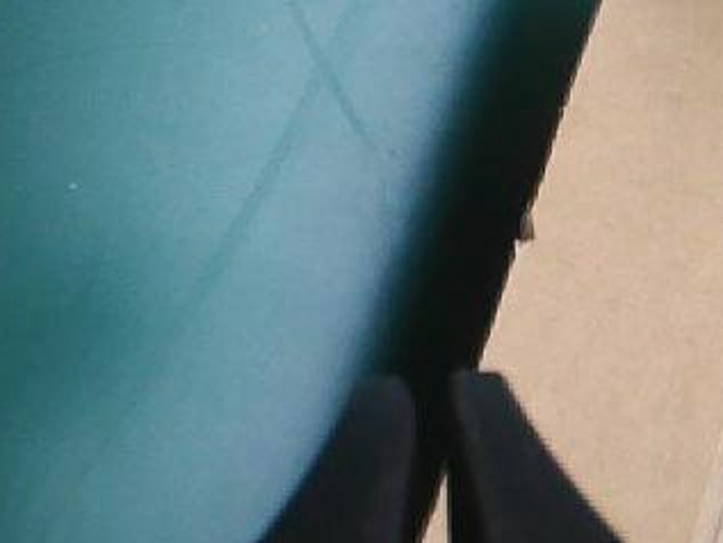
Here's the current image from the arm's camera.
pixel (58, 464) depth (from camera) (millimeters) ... 258
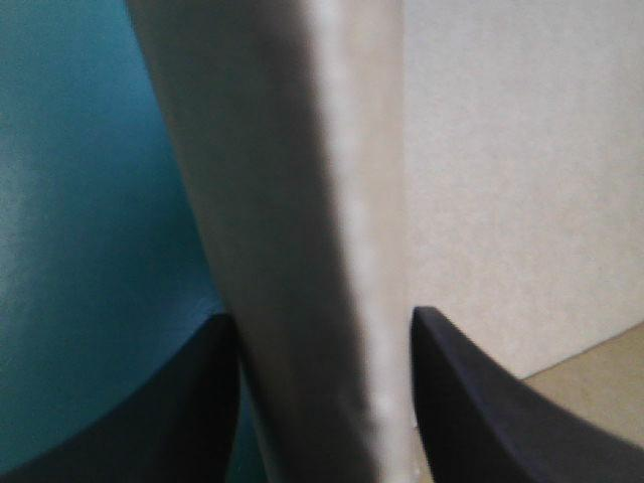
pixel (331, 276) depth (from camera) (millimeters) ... 95
